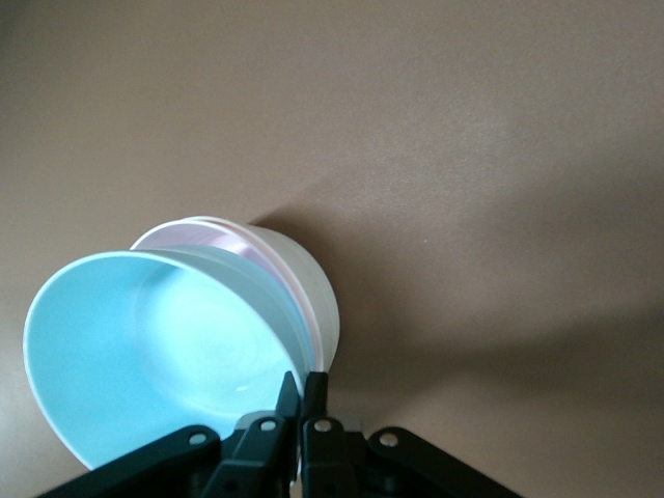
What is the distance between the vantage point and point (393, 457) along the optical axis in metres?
0.10

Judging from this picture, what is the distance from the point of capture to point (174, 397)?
0.20m

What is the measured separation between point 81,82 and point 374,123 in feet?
0.78

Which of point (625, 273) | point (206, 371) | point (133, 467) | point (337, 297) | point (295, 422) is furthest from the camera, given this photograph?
point (337, 297)

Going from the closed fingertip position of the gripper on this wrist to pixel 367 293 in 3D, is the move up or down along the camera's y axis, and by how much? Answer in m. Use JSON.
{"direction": "up", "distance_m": 0.037}

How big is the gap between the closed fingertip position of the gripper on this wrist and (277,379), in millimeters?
32

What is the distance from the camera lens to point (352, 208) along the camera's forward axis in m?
0.21

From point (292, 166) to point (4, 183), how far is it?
30.7cm

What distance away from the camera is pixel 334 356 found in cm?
21.5

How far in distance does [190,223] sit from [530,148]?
0.17 m

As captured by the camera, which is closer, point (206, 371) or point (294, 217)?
point (206, 371)

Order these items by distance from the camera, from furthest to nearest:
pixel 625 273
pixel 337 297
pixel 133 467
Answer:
pixel 337 297
pixel 625 273
pixel 133 467

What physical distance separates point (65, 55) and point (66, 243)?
146 millimetres

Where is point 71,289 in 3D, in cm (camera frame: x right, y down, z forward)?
(-10.5, 1.6, 15.9)

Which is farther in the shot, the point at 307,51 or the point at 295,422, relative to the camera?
the point at 307,51

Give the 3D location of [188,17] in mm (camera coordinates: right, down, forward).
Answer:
(-90, -144, 245)

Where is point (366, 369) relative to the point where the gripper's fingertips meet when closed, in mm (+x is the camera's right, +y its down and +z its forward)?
(29, 7, 61)

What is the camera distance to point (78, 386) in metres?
0.17

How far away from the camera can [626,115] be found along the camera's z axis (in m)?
0.16

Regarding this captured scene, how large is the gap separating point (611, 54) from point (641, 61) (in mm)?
11

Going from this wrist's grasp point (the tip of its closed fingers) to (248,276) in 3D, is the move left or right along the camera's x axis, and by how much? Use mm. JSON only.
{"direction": "left", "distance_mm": 22}

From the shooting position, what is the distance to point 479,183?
185mm

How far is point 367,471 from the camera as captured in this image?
10.7 cm

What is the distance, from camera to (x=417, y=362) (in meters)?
0.21

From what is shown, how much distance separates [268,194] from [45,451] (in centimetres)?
36.1

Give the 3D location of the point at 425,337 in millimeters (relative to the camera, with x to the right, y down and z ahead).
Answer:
(47, 45, 207)

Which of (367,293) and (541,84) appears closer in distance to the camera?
(541,84)
